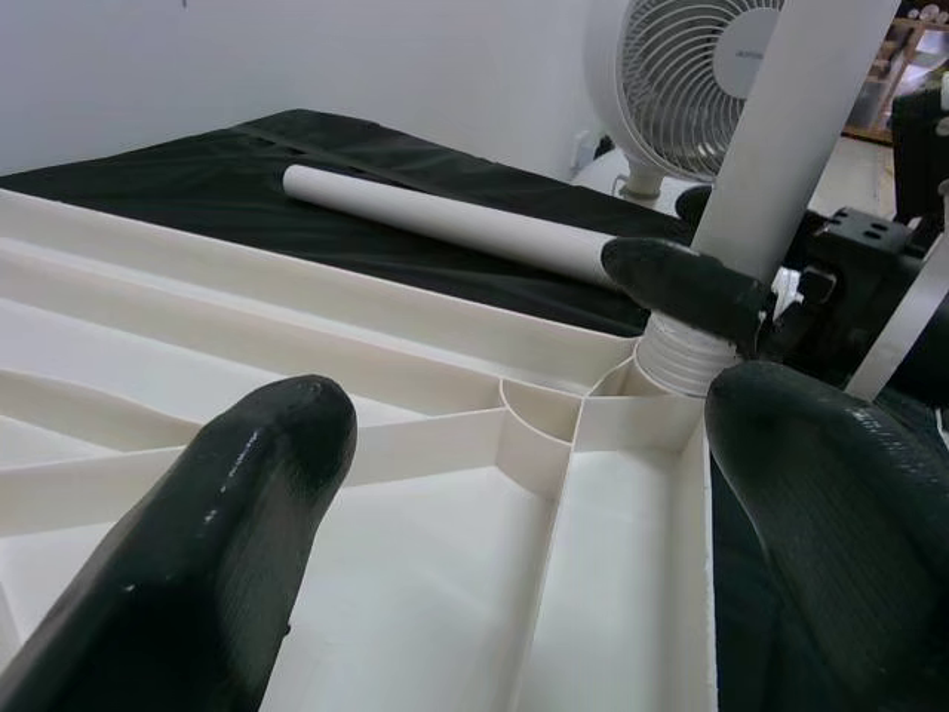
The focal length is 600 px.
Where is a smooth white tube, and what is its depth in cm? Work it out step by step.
Position in the image: (568, 251)
Edge pixels: (447, 241), (457, 201)
Apparent size = sqrt((457 - 447)^2 + (241 - 201)^2) = 41 px
Actual size: about 2.9 cm
Distance from the camera = focal length * actual size / apparent size = 600 * 2.9 / 41 = 42.4 cm
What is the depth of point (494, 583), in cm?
19.7
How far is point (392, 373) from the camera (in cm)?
26.9
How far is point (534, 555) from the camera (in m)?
0.21
